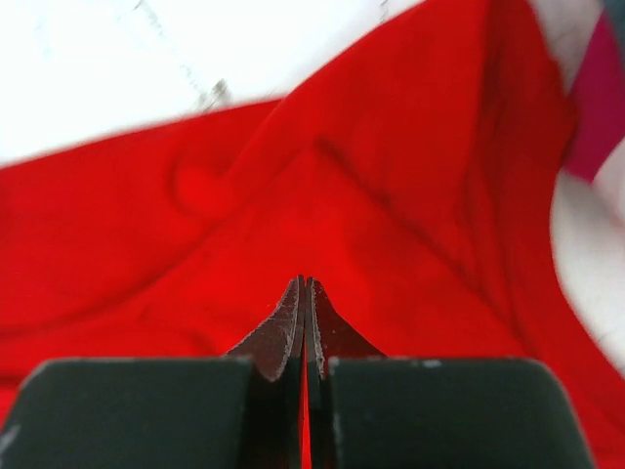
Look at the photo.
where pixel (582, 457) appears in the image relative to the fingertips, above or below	below
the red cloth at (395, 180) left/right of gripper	right
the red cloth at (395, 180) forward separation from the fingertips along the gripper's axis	55mm
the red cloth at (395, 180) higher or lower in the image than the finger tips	higher
